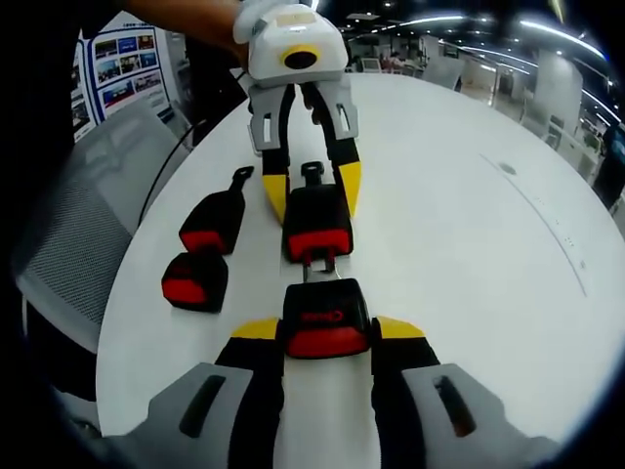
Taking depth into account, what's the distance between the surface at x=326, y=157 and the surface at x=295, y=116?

0.264 meters

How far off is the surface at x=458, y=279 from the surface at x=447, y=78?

1.766 meters

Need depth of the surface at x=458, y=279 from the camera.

0.138 meters

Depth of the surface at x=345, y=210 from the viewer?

0.166 meters

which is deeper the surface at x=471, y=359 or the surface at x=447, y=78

the surface at x=447, y=78

